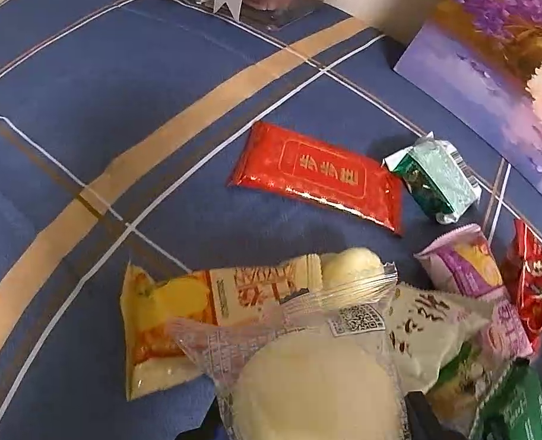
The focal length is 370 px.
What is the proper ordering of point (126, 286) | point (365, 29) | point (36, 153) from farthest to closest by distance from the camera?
point (365, 29) > point (36, 153) > point (126, 286)

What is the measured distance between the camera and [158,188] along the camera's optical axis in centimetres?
21.9

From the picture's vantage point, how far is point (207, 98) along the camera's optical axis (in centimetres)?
26.9

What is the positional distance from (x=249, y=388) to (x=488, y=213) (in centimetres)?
27.4

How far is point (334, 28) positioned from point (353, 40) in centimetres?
2.8

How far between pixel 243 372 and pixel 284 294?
0.213ft

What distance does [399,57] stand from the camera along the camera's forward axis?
0.379 metres

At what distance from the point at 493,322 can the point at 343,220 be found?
0.116 meters

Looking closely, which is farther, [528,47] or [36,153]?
[528,47]

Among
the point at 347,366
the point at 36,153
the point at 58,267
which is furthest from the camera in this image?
the point at 36,153

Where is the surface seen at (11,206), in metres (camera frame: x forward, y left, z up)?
(0.193, 0.168, 0.020)

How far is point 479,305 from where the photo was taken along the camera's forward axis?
0.177 meters

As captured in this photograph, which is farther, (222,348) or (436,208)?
(436,208)

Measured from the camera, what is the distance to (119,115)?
0.245 meters

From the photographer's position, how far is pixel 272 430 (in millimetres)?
87

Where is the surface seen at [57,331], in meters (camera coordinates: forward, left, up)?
(0.163, 0.115, -0.051)

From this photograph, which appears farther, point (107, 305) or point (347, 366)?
point (107, 305)

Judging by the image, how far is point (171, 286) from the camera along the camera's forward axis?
15.8cm

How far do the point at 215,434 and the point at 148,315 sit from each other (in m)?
0.076

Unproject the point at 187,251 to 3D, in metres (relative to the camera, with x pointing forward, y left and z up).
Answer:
(0.202, 0.047, -0.016)

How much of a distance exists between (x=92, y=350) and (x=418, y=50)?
0.378m

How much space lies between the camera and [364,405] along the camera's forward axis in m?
0.089

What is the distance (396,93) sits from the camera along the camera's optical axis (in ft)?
1.093
